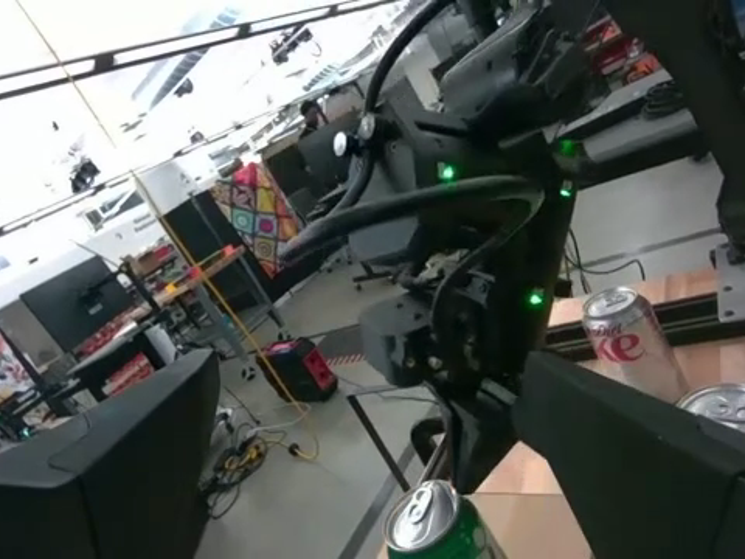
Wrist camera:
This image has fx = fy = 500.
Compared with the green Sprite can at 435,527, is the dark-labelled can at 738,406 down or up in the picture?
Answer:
up
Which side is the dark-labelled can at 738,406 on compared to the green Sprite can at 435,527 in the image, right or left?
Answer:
right
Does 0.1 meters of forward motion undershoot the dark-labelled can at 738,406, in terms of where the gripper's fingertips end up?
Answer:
Yes.
